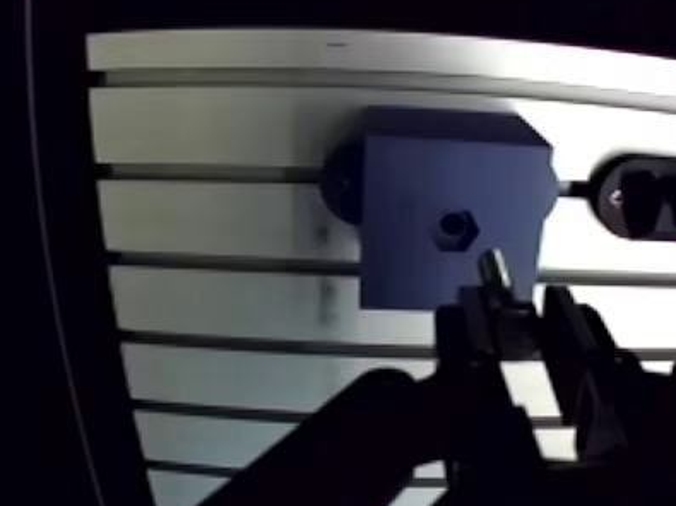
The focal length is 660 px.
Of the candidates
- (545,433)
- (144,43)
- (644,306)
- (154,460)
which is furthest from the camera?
(154,460)

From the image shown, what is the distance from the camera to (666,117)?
0.997 ft

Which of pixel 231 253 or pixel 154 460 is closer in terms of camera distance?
pixel 231 253

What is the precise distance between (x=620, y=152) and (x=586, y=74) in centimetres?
4.6

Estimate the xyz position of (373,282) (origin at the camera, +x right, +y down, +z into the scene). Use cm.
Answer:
(1.5, 1.2, 27.3)

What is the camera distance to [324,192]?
0.32 metres

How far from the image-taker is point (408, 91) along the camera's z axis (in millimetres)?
310

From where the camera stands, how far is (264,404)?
387 mm

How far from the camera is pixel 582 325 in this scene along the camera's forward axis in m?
0.15

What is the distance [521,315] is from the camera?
16.9cm

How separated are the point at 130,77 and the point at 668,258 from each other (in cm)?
30.8

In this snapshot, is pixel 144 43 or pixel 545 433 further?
pixel 545 433

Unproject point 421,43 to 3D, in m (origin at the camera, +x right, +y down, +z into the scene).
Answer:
(0.039, -0.100, 0.301)

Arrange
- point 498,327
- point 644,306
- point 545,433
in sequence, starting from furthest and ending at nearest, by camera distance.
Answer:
point 545,433, point 644,306, point 498,327

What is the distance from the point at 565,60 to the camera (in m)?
0.30

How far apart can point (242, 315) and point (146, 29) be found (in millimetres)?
163

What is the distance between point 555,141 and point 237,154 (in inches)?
6.33

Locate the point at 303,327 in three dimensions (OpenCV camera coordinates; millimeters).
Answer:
(-19, 41, 365)

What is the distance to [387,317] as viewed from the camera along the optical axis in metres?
0.36

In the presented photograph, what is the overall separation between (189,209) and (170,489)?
0.675 feet

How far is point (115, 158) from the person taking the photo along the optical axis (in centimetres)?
33.2

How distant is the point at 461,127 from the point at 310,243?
0.11 metres

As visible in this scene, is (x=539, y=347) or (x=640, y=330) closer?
(x=539, y=347)
